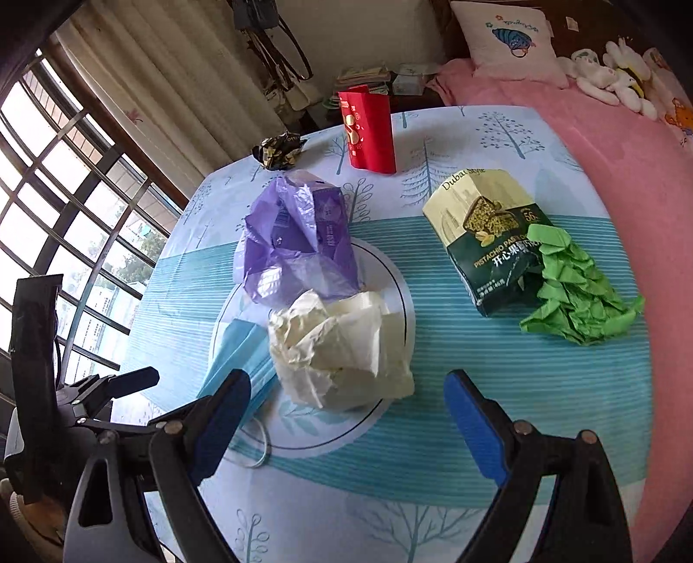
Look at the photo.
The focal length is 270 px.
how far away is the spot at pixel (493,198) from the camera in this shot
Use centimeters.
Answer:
Around 15.4 centimeters.
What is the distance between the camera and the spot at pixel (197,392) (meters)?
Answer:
It's about 0.228 meters away.
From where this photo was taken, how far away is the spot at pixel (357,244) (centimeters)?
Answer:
23.6 centimeters.
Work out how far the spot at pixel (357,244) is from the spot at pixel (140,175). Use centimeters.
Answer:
Straight line: 84.7 centimeters.
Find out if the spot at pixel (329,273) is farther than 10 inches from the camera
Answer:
Nope
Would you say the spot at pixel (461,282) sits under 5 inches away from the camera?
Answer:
Nope
